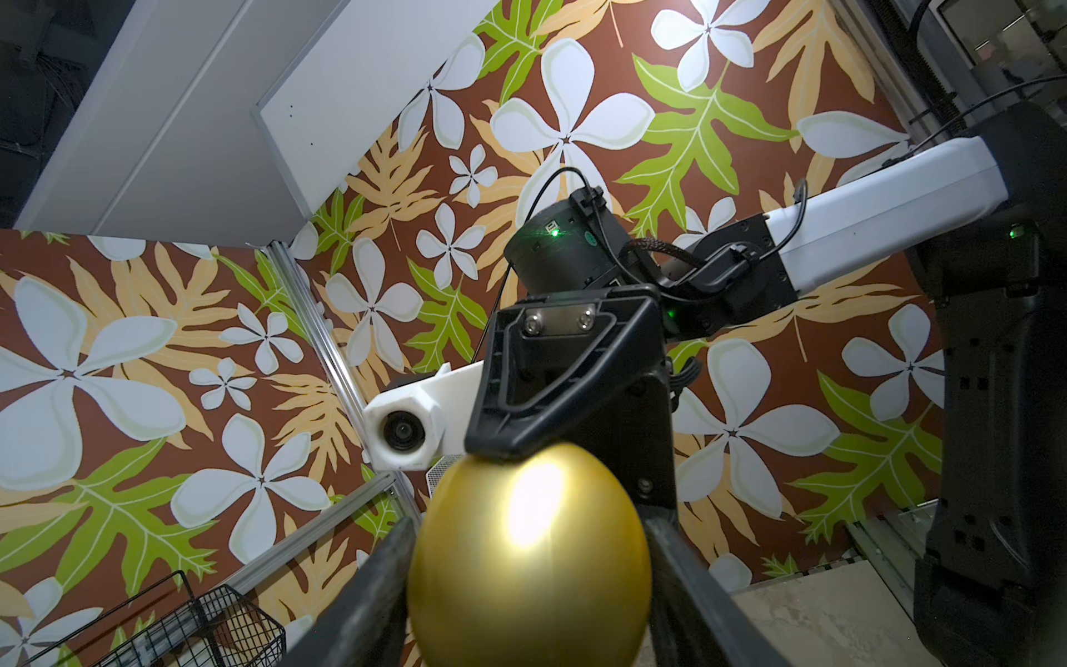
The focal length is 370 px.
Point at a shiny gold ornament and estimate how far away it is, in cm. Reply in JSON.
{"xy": [531, 571], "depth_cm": 7.7}
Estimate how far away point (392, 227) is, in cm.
75.0
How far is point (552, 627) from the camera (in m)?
0.074
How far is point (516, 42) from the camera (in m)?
0.610
